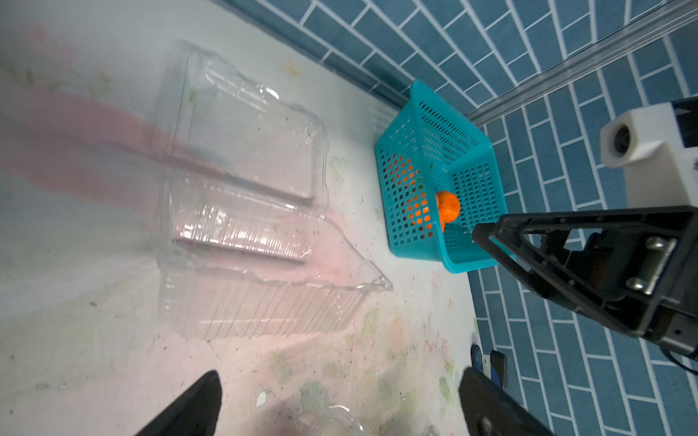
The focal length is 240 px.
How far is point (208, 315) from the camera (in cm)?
21.8
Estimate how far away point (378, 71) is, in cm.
45.4
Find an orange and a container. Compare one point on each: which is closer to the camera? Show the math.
Orange: pixel (447, 200), depth ≈ 50.5 cm
Container: pixel (263, 268), depth ≈ 25.9 cm
Compare the depths: 25.9 < 50.5
Answer: container
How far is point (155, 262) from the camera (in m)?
0.200
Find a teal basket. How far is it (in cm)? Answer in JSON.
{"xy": [425, 153], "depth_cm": 33.4}
